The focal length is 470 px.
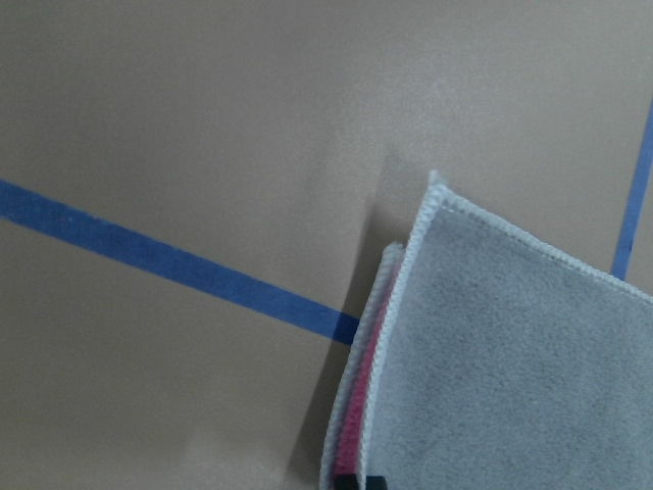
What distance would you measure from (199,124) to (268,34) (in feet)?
0.137

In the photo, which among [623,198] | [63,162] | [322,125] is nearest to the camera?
[63,162]

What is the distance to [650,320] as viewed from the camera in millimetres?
231

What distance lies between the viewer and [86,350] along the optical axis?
0.146 metres

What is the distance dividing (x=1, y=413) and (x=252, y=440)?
76 mm

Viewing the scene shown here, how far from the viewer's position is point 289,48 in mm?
171

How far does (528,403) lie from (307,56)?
16.6 centimetres

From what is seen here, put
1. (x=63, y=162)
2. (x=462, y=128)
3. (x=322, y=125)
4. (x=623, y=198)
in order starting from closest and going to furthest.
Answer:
(x=63, y=162) < (x=322, y=125) < (x=462, y=128) < (x=623, y=198)

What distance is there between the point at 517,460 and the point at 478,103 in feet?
0.496

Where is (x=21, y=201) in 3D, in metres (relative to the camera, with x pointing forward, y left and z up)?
(0.140, 0.091, 0.014)

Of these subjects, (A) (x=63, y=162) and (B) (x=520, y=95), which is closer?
(A) (x=63, y=162)

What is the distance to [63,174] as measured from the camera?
0.145 metres

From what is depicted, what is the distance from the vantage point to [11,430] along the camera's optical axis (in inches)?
5.45

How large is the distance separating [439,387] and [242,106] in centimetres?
12.9

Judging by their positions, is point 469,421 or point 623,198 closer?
point 469,421

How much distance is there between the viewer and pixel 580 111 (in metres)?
0.221

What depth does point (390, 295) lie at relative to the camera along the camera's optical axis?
17.9 centimetres

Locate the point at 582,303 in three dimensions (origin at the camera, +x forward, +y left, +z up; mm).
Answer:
(212, -115, -25)

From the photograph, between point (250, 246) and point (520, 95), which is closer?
point (250, 246)

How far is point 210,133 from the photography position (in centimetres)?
16.0

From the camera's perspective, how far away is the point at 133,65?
0.152 metres

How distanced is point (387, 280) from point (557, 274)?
8.2 cm

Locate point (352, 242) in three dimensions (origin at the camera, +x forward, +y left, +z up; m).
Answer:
(0.178, -0.010, 0.002)
